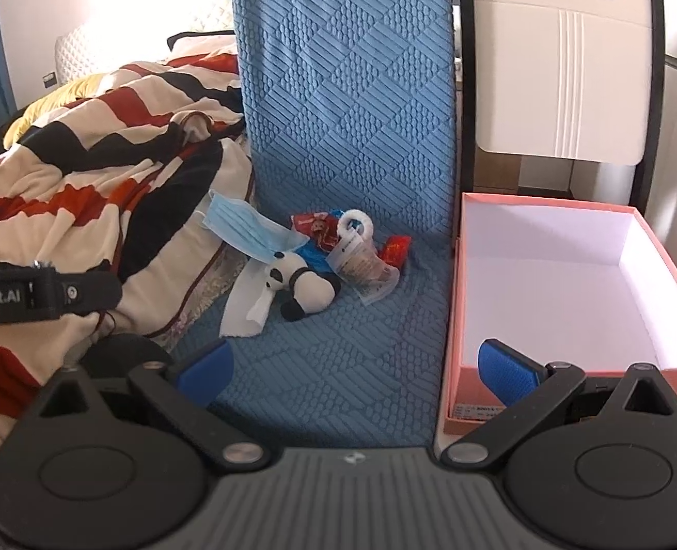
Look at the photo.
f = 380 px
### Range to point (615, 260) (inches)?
20.8 in

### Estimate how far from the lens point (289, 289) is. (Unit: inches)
21.9 in

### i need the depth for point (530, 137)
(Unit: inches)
19.1 in

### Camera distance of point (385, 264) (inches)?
21.9 in

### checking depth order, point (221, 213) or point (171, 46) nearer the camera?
Point (221, 213)

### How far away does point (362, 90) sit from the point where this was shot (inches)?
20.4 in

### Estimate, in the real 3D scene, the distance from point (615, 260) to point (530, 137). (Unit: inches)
10.4 in

